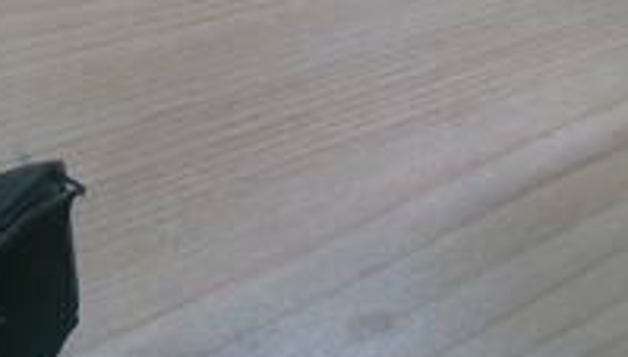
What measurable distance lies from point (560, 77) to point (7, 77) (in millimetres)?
134

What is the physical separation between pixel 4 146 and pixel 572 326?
127 mm

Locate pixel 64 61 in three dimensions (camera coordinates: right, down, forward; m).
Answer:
(-0.061, -0.028, 0.164)

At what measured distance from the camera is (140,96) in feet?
0.527

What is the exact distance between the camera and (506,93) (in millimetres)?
166

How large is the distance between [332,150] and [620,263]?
65 mm

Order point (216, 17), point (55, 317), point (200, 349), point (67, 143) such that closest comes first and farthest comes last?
point (55, 317)
point (200, 349)
point (67, 143)
point (216, 17)

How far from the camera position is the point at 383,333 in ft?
0.445

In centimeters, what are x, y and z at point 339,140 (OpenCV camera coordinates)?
(0.6, -0.9, 15.7)

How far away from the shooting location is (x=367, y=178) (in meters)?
0.153

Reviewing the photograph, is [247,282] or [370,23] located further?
[370,23]

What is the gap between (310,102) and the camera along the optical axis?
16.2 centimetres

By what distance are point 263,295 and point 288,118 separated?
0.043 metres

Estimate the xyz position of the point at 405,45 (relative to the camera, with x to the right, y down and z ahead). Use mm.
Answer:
(23, -33, 172)

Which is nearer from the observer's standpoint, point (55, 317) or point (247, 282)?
point (55, 317)

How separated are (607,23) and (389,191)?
0.078 meters

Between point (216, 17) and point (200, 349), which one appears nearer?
point (200, 349)

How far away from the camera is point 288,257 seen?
14.3cm

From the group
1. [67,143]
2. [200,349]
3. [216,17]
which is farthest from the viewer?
[216,17]

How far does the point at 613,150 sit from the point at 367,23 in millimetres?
66

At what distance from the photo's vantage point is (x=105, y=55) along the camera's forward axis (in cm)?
16.6

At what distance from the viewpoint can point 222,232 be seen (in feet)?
0.475

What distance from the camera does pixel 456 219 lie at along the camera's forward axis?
14.8 centimetres
